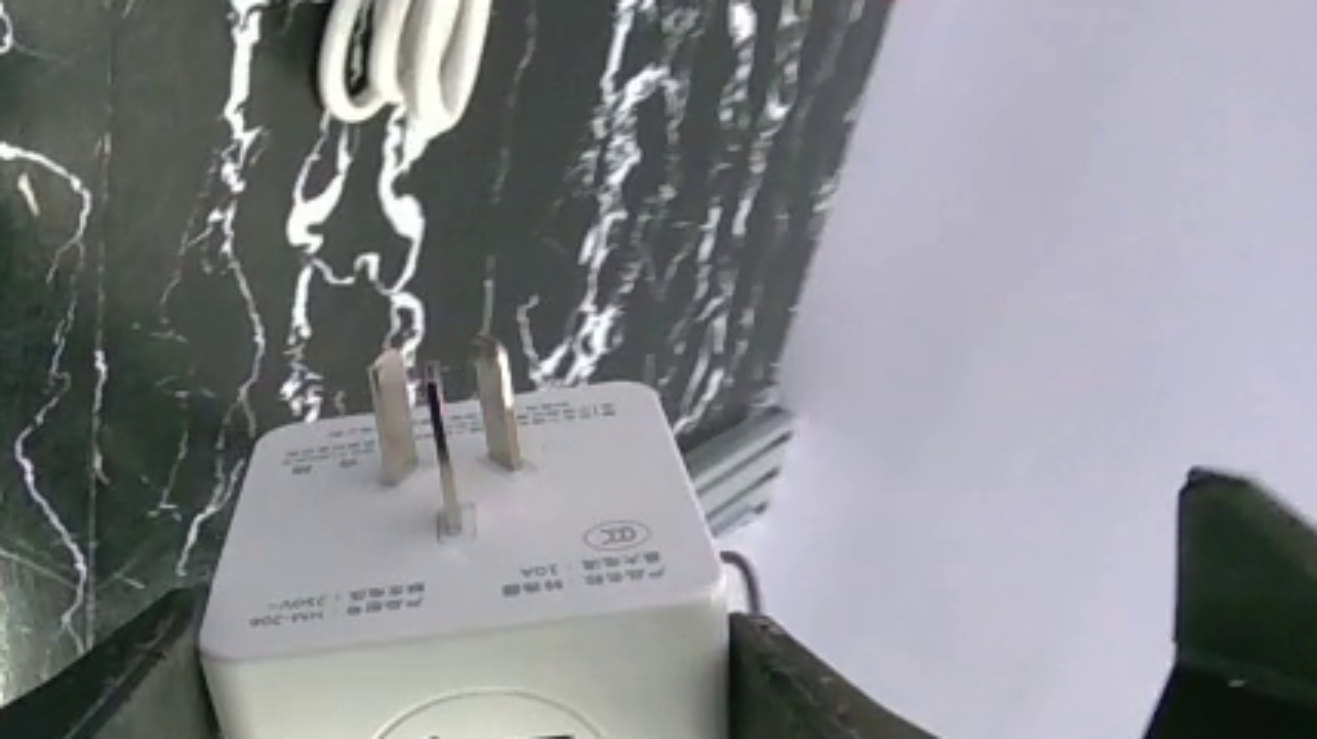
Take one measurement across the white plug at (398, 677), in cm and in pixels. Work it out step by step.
Physical span ≈ 5.6 cm
Edge pixels: (213, 700), (723, 637)
Span in the image = √((723 − 213)² + (700 − 637)²) = 514 px
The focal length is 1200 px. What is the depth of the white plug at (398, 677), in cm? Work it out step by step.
Distance from the camera = focal length × physical span ÷ span in the image = 1200 × 5.6 ÷ 514 = 13.1 cm
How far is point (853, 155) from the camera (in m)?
0.715
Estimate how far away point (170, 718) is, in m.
0.115
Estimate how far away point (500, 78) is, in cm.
41.5
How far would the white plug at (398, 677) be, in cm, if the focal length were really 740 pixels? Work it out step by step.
Distance from the camera = focal length × physical span ÷ span in the image = 740 × 5.6 ÷ 514 = 8.1 cm
